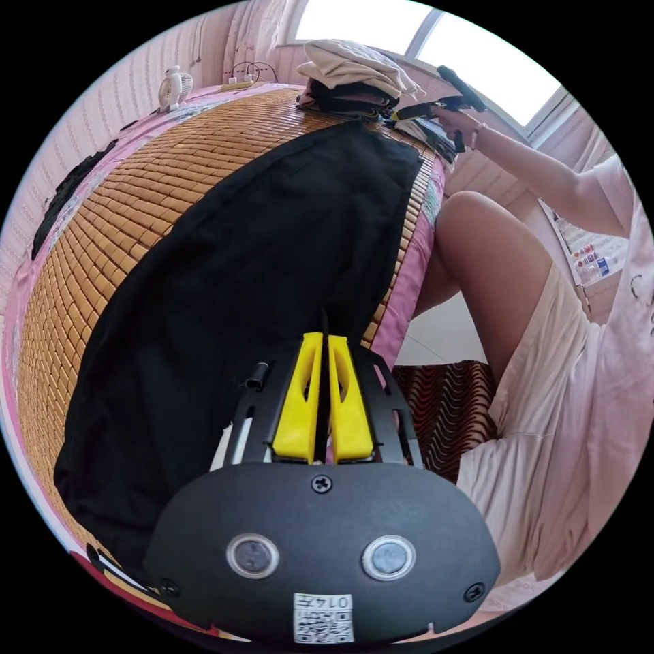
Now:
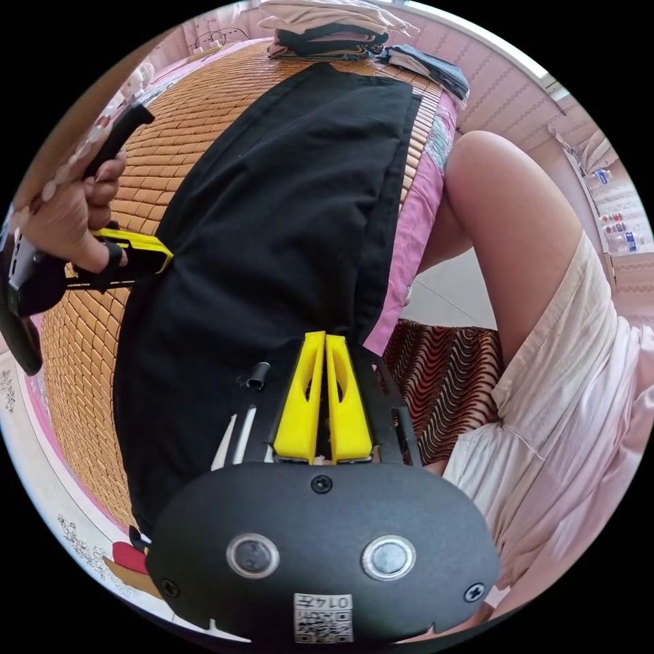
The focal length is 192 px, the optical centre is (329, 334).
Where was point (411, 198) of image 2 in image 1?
[411, 248]
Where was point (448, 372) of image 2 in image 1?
[442, 403]
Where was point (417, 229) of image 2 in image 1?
[415, 273]
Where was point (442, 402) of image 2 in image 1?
[439, 431]
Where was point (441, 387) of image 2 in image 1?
[437, 418]
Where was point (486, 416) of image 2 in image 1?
[485, 436]
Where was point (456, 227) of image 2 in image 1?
[444, 274]
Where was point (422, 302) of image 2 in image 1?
[410, 351]
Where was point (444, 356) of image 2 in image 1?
[437, 389]
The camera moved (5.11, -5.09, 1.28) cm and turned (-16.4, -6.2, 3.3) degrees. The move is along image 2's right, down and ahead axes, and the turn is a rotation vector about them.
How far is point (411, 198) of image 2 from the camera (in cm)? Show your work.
Same point in image 1: (411, 248)
Lens distortion: too large to triangulate
Depth by eye ≈ 23.7 cm
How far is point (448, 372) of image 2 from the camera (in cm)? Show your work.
Same point in image 1: (442, 403)
Lens distortion: too large to triangulate
Depth by eye ≈ 37.6 cm
